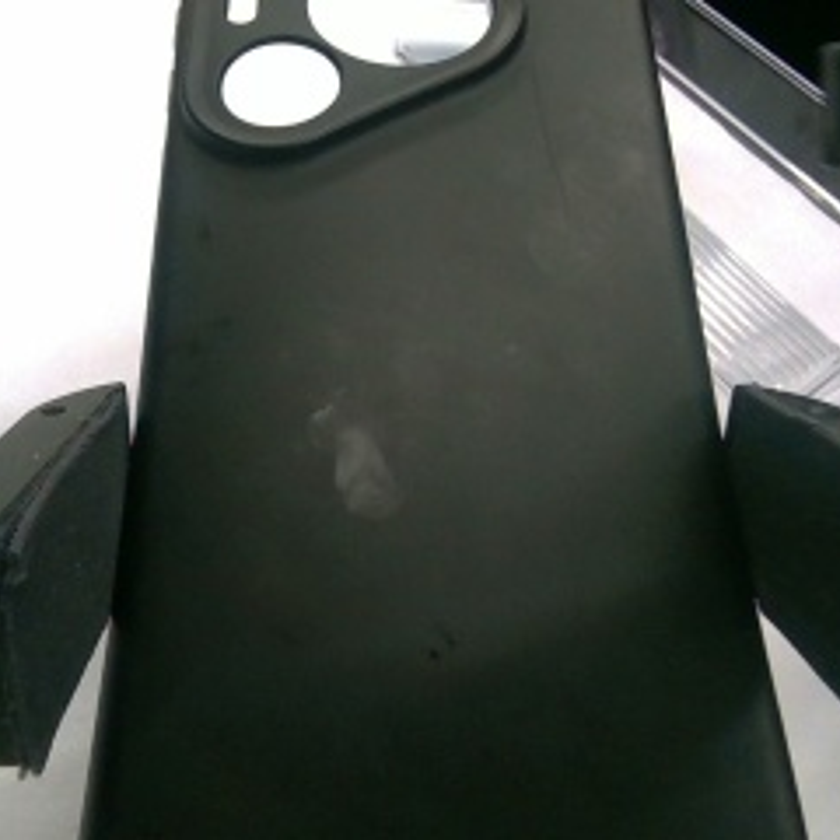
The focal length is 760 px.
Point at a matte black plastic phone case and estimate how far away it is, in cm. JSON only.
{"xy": [435, 652], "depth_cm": 8.6}
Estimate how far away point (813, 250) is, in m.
0.385
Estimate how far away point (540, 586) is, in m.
0.088
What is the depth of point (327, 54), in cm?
11.9
